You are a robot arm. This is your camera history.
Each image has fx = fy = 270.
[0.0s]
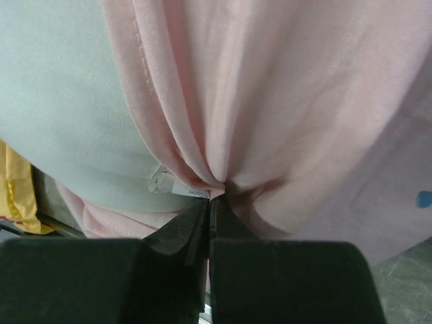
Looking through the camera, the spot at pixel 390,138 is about 12.5 cm away.
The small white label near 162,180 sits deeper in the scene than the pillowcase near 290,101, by 2.0 cm.
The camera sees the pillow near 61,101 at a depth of 12.5 cm.
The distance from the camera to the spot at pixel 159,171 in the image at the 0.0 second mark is 12.9 cm.
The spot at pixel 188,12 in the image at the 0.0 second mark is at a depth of 9.0 cm.
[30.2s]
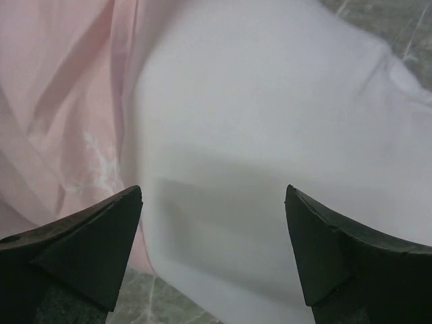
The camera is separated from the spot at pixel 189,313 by 34.7 cm.
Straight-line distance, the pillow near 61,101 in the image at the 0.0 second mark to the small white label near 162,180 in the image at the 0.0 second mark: 6.1 cm.
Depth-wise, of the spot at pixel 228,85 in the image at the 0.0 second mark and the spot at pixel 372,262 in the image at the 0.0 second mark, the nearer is the spot at pixel 228,85 in the image at the 0.0 second mark.
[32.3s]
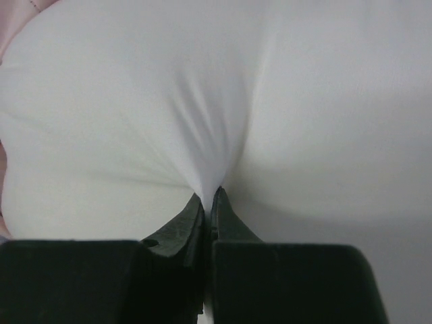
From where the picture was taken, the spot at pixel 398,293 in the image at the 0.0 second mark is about 16.2 cm away.
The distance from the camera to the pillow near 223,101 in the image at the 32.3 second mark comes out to 15.3 cm.
